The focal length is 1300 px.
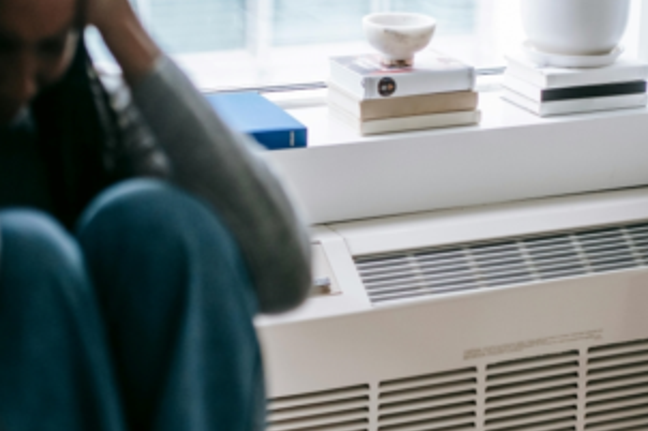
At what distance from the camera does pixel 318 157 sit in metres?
1.96

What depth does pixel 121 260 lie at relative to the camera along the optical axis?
2.55ft

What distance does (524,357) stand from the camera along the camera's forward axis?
198 cm

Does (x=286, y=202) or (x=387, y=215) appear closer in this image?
(x=286, y=202)

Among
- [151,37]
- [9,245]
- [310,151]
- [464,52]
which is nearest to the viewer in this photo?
[9,245]

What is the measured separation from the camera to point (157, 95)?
864 mm

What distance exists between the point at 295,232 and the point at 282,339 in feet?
3.15

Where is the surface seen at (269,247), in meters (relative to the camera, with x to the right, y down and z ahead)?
(-0.04, 0.02, 0.86)

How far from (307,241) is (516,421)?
1.20 m

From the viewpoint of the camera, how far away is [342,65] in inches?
80.9

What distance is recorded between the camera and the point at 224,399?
2.63 ft

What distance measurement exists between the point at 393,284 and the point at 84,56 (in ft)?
3.60

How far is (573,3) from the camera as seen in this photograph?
2097 mm

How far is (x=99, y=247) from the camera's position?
0.79m

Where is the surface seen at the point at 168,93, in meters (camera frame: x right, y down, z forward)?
(-0.10, -0.08, 0.87)

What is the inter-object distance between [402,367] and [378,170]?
0.31 metres

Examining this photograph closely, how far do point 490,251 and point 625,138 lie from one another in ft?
1.12

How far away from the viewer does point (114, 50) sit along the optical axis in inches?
33.7

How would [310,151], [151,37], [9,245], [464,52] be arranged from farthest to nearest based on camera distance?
[464,52] > [310,151] > [151,37] > [9,245]

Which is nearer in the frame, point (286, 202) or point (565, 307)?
point (286, 202)

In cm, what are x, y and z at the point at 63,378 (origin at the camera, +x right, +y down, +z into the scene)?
(-15, 9, 74)

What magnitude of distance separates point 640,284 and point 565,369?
0.18 meters

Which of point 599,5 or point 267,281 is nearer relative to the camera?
point 267,281
